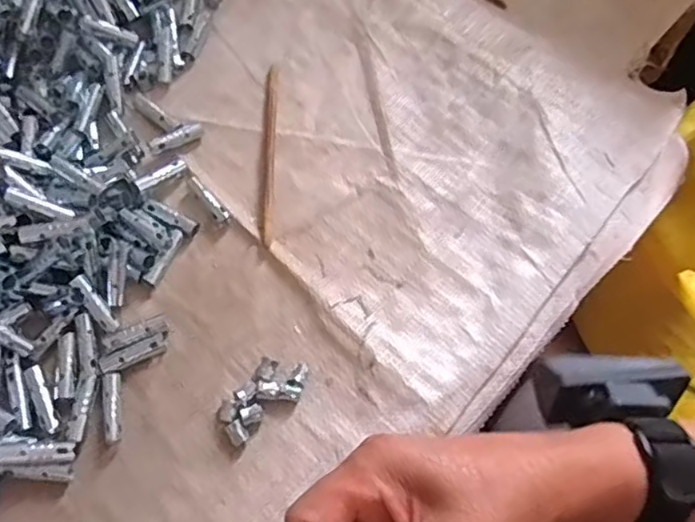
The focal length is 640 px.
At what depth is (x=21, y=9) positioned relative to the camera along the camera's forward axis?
0.425 m

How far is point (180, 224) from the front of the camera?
0.405m

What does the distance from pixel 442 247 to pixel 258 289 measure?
122mm

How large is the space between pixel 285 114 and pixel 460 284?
17.1 centimetres

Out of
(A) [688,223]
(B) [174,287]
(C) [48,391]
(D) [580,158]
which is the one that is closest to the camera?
(C) [48,391]

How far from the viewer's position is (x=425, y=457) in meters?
0.267

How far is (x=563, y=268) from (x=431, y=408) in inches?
4.93

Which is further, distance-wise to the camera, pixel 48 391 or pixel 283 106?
pixel 283 106

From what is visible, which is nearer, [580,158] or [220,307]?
[220,307]

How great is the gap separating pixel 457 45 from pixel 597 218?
0.162m

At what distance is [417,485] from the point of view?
0.262 meters

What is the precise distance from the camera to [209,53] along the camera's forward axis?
1.531 ft

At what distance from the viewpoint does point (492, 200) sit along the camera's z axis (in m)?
0.433

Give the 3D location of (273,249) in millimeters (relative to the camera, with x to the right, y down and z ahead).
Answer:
(-47, -7, 407)

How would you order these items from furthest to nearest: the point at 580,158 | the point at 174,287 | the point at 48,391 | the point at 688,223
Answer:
the point at 688,223, the point at 580,158, the point at 174,287, the point at 48,391

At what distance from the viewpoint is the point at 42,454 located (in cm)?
34.0

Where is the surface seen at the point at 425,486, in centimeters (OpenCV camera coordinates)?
(3.1, 9.2, 26.2)

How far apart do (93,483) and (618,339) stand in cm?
61.6

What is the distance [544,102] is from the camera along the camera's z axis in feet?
1.489

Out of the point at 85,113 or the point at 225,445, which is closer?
the point at 225,445

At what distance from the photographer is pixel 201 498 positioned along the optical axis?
13.78 inches

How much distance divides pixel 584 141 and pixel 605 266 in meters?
0.088

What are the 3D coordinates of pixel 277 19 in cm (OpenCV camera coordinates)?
(-5.3, -18.2, 48.2)
